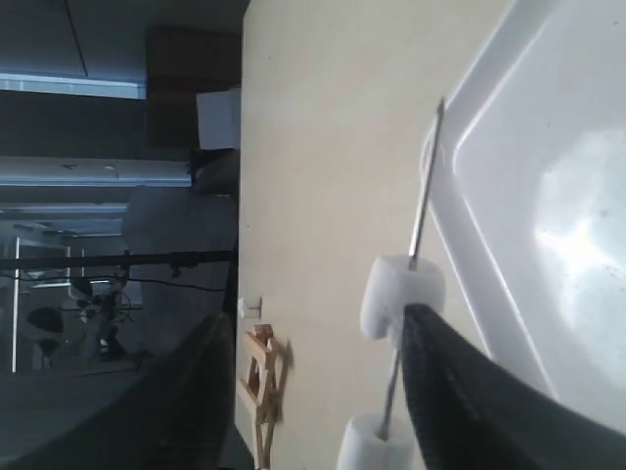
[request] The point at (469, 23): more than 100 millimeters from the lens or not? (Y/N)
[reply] Y
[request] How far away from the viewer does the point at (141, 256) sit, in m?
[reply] 1.449 meters
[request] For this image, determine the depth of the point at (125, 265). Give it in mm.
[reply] 1418 millimeters
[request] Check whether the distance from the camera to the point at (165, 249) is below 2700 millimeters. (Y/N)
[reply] Y
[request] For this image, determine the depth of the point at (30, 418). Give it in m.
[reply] 1.784 meters
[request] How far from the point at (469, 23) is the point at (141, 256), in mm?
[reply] 1357 millimeters
